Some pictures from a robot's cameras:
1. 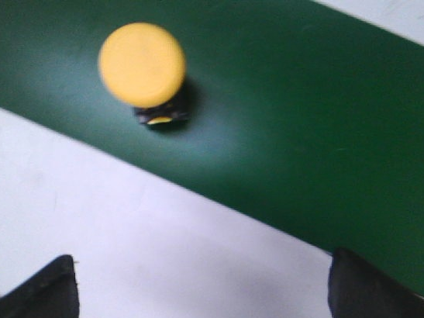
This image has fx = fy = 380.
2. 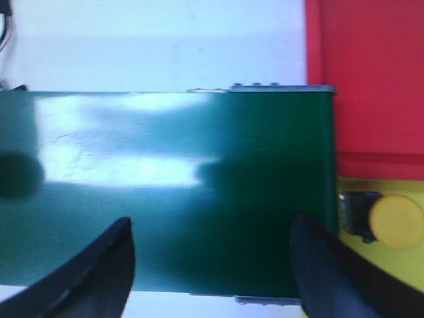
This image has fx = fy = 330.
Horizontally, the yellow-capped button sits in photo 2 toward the right.
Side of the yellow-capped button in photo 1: left.
